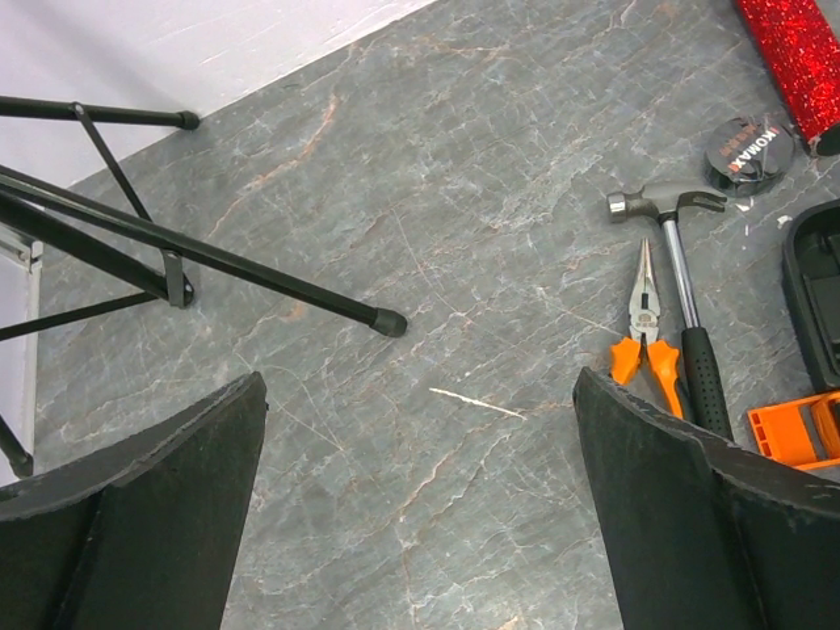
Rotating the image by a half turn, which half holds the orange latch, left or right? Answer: left
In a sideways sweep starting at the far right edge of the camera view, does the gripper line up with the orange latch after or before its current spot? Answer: before
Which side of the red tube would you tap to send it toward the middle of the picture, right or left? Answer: right
